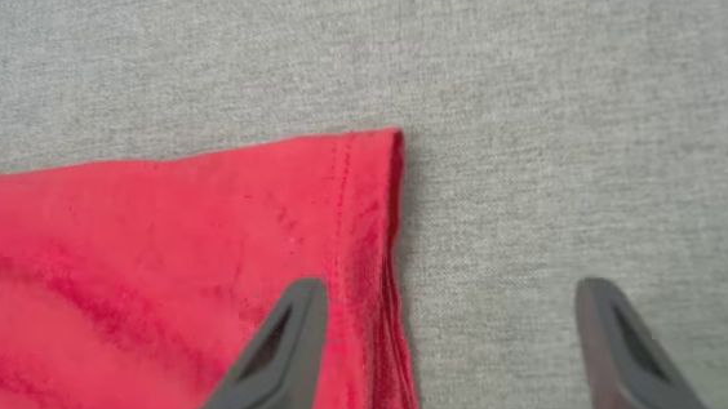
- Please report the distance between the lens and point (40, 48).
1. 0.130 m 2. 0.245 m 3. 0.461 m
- 2. 0.245 m
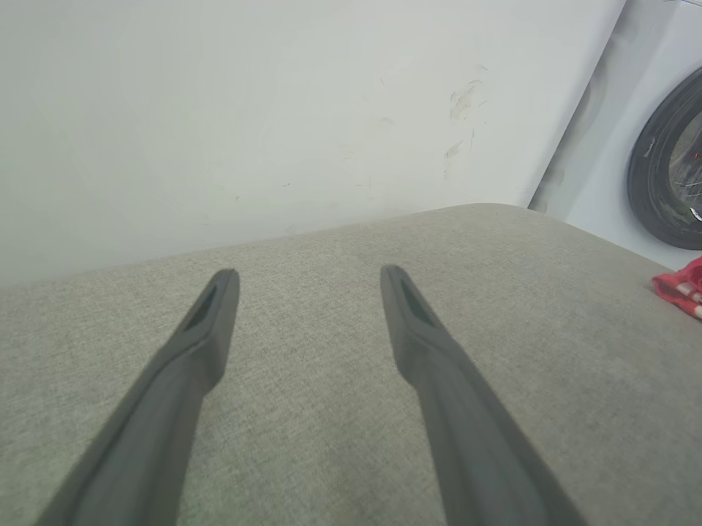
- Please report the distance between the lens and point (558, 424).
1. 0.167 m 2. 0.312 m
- 1. 0.167 m
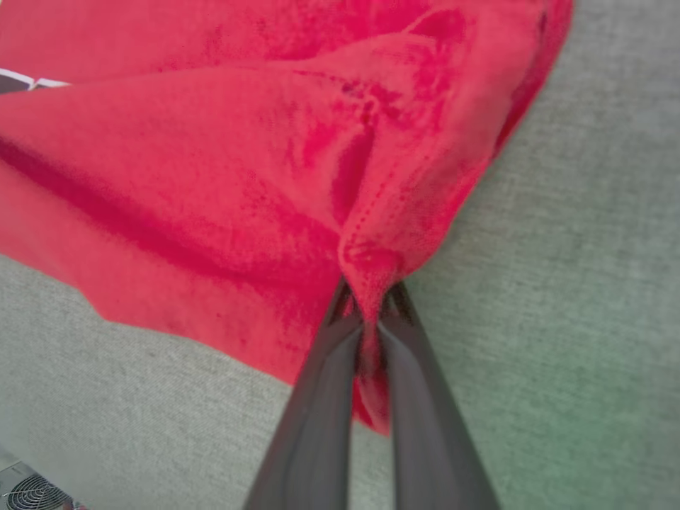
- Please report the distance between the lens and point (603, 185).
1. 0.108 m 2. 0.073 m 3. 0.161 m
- 2. 0.073 m
